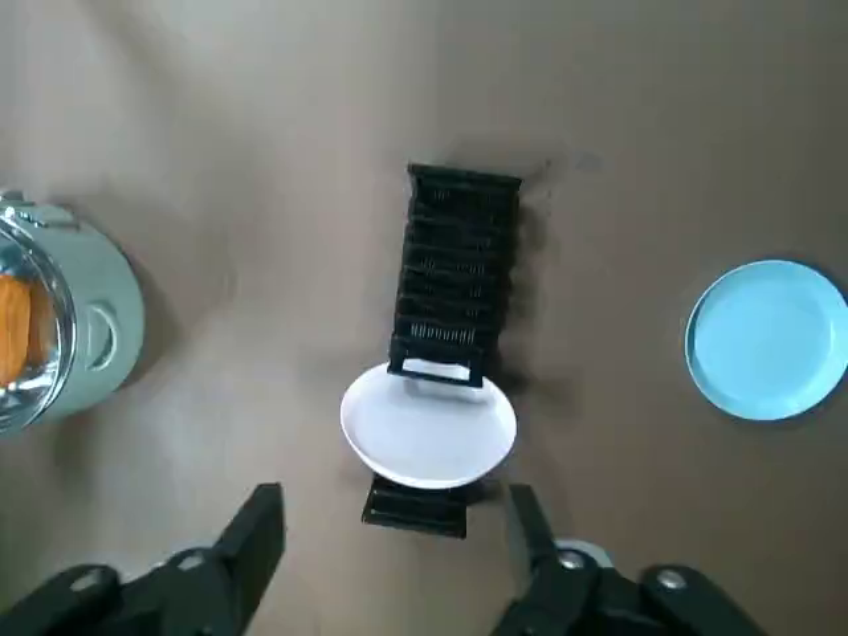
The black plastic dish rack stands 6 centimetres high.
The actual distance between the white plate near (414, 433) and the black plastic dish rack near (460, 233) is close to 23 centimetres.
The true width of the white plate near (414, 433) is 18 centimetres.
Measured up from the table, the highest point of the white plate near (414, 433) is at 16 centimetres.
